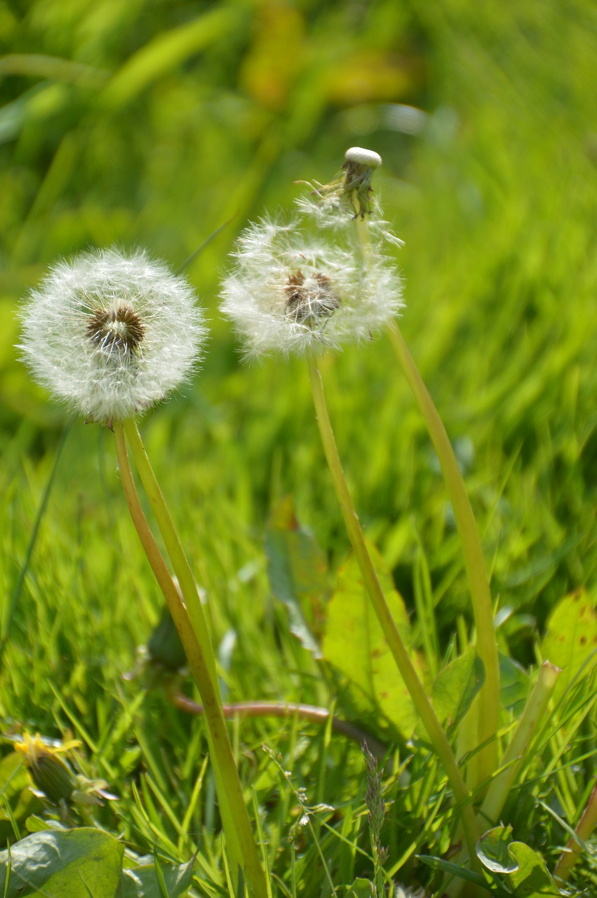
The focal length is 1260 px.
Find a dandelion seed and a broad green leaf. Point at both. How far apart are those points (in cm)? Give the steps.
Dandelion seed: pixel (111, 333), depth: about 29.1 cm
Broad green leaf: pixel (370, 645), depth: about 35.8 cm
Gap across the image: about 10.4 cm
Depth gap = 35.8 - 29.1 = 6.7 cm
Total distance = sqrt(gap across the image^2 + depth gap^2) = sqrt(10.4^2 + 6.7^2) = 12.4 cm
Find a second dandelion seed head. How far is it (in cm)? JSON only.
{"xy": [312, 276], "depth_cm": 31.2}
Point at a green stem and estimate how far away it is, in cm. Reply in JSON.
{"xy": [387, 613], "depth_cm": 31.3}
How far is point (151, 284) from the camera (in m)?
0.307
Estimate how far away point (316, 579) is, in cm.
40.2
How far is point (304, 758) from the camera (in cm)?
39.3
